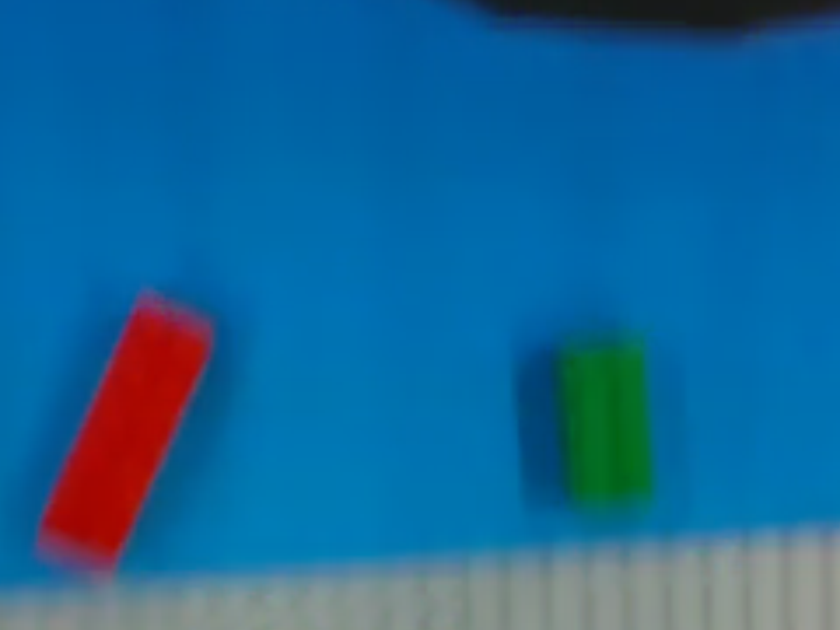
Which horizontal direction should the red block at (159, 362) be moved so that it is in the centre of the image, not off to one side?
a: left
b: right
b

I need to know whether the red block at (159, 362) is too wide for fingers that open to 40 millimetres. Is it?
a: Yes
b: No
b

